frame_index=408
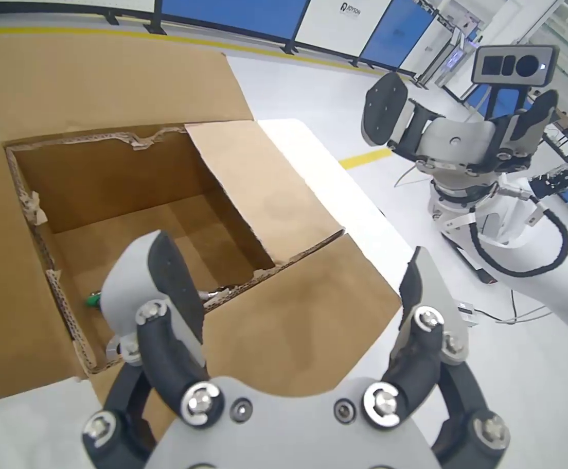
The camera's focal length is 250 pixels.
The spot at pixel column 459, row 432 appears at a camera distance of 6.3 centimetres.
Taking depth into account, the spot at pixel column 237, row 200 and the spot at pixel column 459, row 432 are 28.3 centimetres apart.
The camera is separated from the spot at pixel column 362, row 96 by 299.5 centimetres.
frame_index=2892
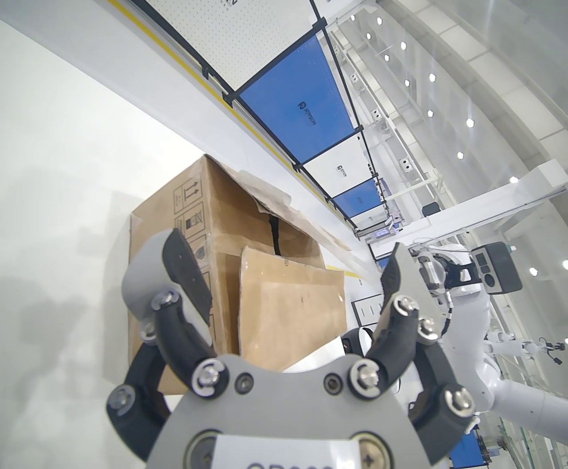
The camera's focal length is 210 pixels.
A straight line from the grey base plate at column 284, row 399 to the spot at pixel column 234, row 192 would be 22.8 centimetres long.
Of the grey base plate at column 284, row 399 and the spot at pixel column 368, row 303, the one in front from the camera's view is the grey base plate at column 284, row 399.
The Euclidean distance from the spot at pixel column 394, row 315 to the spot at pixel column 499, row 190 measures 749.7 centimetres.
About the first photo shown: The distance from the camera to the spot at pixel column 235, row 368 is 19.8 centimetres.
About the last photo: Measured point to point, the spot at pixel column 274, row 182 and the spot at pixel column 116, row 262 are 234.6 centimetres apart.
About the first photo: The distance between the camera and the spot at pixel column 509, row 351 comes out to 150.4 centimetres.
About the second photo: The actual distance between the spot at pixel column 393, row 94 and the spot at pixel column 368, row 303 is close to 727.0 centimetres.
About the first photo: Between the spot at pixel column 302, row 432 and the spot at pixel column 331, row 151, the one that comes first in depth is the spot at pixel column 302, row 432.
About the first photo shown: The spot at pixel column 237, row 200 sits 30.6 centimetres from the camera.
